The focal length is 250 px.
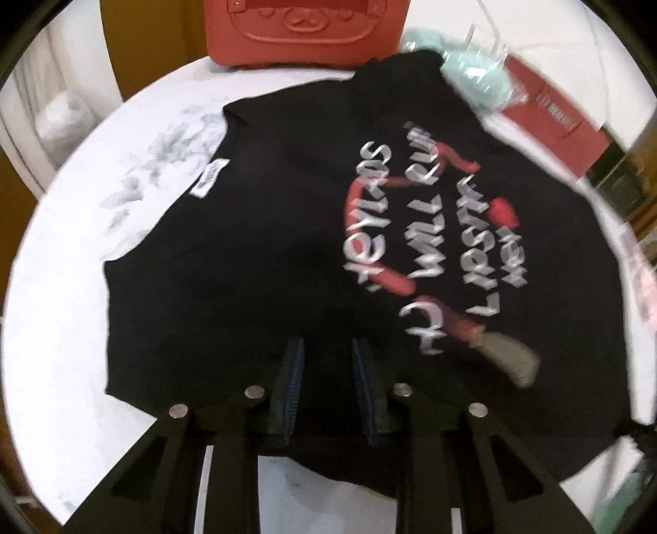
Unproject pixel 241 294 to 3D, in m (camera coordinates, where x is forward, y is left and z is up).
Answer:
(0.134, 0.047, -0.009)

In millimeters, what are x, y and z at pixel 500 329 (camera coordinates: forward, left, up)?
(141, -119, -34)

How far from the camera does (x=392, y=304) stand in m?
0.141

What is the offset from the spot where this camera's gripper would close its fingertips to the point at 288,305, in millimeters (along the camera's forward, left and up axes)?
(4, 21, 20)

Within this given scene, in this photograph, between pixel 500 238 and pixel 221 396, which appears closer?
pixel 221 396

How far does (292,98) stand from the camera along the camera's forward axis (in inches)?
8.73

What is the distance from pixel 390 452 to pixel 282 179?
186mm

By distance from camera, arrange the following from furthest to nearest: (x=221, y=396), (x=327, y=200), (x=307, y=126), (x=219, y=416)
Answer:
(x=307, y=126)
(x=327, y=200)
(x=221, y=396)
(x=219, y=416)

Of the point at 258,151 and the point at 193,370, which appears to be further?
the point at 258,151

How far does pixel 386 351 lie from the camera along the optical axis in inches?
5.08

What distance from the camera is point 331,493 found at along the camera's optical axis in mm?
96

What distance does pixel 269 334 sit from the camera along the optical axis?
127 mm

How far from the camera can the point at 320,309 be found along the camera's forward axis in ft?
0.446

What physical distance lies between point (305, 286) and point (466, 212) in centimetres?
14.7

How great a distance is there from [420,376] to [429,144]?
218 millimetres

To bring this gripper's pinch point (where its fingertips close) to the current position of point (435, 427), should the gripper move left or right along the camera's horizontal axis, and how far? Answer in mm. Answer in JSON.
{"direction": "right", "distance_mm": 32}

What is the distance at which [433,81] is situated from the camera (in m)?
0.215

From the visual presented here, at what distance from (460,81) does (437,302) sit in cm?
37.0

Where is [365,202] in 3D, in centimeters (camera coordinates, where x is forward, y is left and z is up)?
(17.1, -2.7, 5.4)

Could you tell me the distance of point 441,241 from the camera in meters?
0.166

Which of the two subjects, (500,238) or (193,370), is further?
(500,238)

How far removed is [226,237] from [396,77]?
0.875ft

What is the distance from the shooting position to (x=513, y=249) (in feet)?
0.573

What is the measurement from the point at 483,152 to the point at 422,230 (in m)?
0.181

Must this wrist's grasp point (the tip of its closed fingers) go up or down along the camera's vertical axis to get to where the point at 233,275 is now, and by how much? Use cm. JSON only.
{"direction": "up", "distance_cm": 3.6}

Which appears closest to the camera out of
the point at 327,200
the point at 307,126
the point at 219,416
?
the point at 219,416

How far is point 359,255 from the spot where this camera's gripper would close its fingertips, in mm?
57
